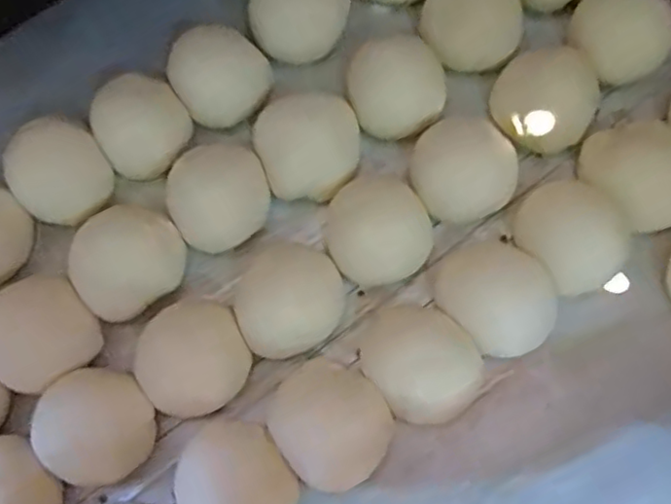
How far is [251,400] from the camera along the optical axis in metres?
0.526

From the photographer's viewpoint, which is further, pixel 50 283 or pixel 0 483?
pixel 50 283

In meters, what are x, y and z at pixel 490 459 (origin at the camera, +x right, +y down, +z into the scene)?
(0.126, 0.168, 0.516)

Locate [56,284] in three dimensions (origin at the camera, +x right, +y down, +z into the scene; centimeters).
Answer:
(-23.9, 2.8, 54.5)

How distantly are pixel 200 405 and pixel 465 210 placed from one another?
0.274 m

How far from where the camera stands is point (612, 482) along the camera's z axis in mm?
509

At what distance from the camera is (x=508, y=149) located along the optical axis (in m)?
0.526

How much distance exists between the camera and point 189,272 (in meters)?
0.556

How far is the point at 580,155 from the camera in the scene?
1.841 ft

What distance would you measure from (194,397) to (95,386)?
7.9cm

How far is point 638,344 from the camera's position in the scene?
1.749 feet

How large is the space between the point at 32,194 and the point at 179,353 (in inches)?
7.42

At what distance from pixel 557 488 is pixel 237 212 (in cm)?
34.5

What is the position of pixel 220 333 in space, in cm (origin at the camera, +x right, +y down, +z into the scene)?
(-9.5, 6.7, 52.3)

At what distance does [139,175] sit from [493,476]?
0.397 meters

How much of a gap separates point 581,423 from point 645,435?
0.165 feet

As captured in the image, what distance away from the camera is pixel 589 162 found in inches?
21.92

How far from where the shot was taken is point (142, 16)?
0.618 m

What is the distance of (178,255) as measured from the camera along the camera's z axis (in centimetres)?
54.1

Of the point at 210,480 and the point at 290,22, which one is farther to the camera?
the point at 290,22
